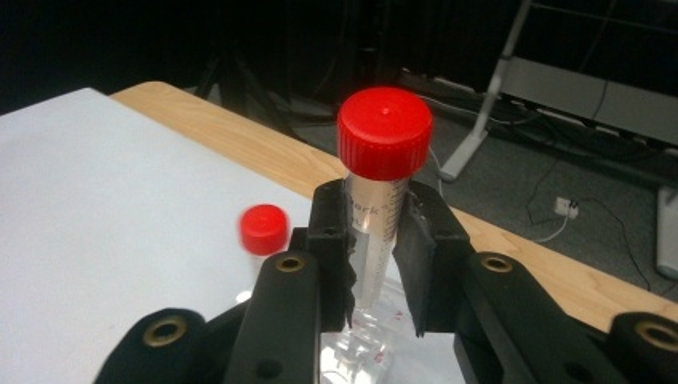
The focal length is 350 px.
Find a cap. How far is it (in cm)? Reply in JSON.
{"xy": [384, 122], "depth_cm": 6.1}
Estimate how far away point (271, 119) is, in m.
1.521
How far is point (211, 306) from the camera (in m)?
0.249
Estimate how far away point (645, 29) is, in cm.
128.4
